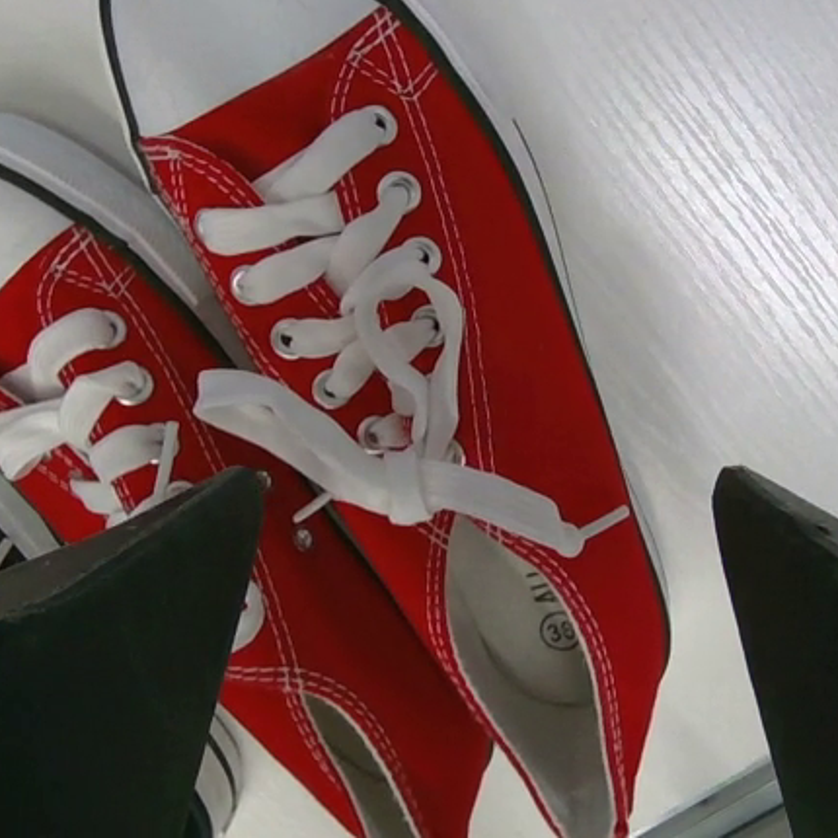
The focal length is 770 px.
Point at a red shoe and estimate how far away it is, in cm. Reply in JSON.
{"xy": [295, 108], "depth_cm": 17.2}
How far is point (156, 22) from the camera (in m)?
0.17
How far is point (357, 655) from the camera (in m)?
0.19
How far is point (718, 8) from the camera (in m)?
0.20
